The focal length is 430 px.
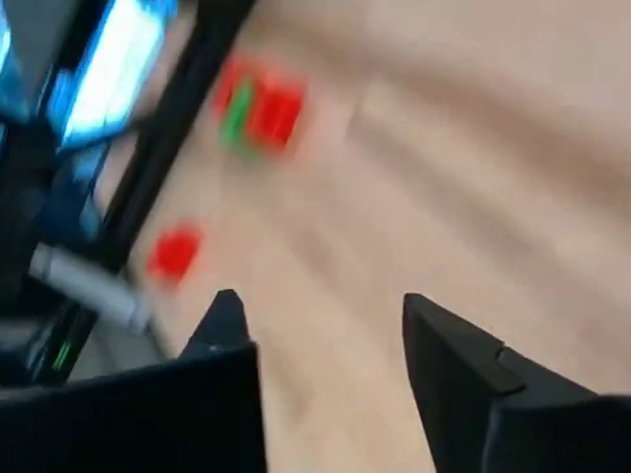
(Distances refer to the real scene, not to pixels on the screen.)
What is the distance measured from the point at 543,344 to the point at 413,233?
0.11 metres

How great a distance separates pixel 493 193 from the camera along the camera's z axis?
27.0cm

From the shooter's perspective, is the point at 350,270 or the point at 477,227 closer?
the point at 477,227

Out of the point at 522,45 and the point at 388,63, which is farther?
the point at 388,63

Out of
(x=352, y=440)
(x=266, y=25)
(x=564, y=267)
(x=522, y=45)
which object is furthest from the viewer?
(x=266, y=25)

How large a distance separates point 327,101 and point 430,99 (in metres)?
0.10

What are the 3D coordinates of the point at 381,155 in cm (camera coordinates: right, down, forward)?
(5.3, -6.4, 33.3)

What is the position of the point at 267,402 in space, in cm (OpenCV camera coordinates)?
(-4.2, 14.7, 37.7)

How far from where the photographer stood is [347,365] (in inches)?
12.85

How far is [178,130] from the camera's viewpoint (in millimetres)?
532

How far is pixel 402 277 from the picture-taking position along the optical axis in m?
0.30

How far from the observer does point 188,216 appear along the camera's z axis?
20.00 inches

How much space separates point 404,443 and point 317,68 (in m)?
0.32

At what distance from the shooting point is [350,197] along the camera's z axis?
0.35 metres

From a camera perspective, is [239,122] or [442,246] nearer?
[442,246]

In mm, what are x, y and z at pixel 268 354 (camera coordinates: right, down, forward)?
(-41, 106, 385)

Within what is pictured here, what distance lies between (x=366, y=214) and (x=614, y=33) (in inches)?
7.61

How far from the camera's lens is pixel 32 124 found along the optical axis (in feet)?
7.02

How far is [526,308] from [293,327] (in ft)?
0.63

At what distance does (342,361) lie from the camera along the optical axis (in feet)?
1.08

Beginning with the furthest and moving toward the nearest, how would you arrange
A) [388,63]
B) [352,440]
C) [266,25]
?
1. [266,25]
2. [388,63]
3. [352,440]

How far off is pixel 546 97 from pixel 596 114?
0.03m

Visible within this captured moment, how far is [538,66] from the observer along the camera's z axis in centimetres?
26.2
